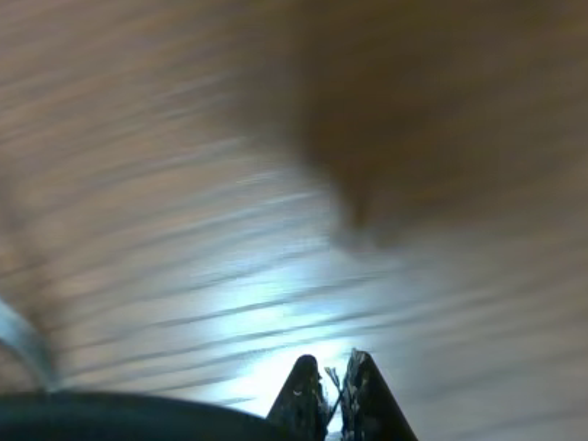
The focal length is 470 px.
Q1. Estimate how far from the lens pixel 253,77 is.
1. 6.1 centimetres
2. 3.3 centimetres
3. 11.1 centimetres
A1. 3

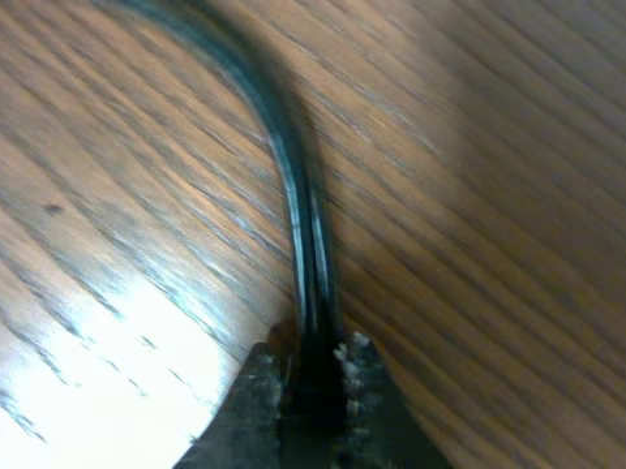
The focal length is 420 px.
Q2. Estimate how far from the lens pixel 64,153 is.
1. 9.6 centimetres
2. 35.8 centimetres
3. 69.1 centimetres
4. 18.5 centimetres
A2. 1

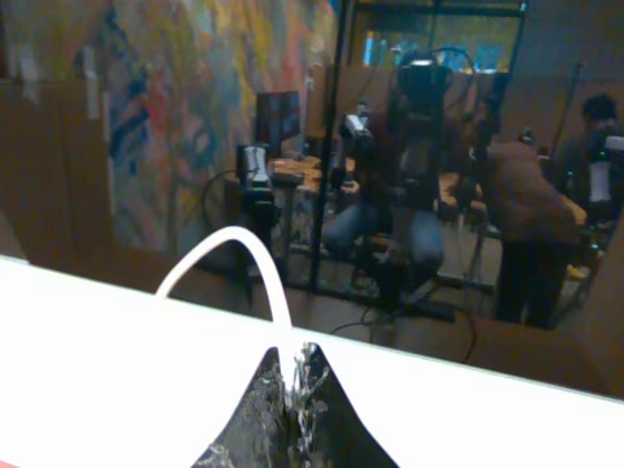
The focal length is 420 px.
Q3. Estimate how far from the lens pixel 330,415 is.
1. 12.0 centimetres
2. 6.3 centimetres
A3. 2

